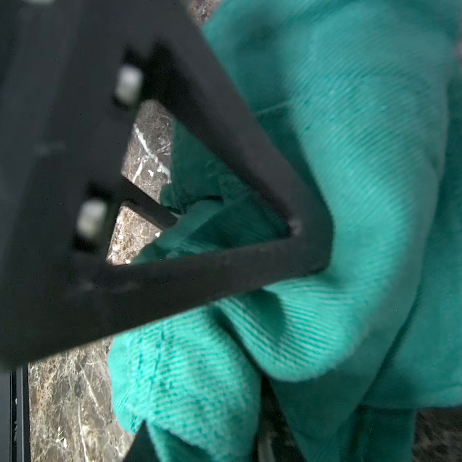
From the end effector fingertips to the cloth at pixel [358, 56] it is 4 in.
